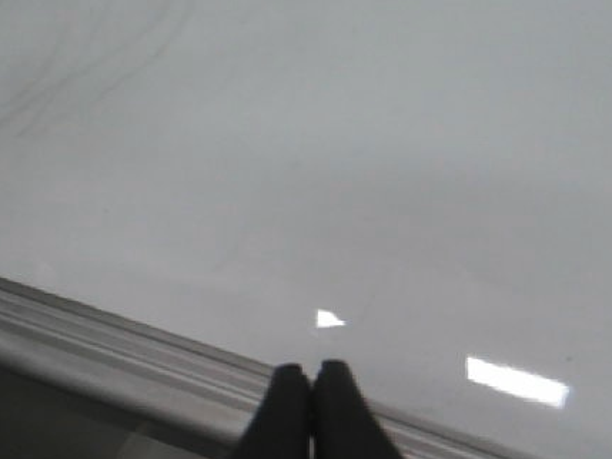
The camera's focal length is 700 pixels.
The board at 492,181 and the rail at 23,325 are 11.8 centimetres apart.
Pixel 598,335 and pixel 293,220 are 7.6 centimetres apart.
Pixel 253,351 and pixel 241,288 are 1.6 centimetres apart.
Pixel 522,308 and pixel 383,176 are 4.5 centimetres apart.
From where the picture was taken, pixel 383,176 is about 17.0 centimetres away.
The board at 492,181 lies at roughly 16.7 centimetres from the camera.
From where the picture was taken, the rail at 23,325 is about 17.0 centimetres away.
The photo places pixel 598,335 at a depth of 16.2 centimetres.
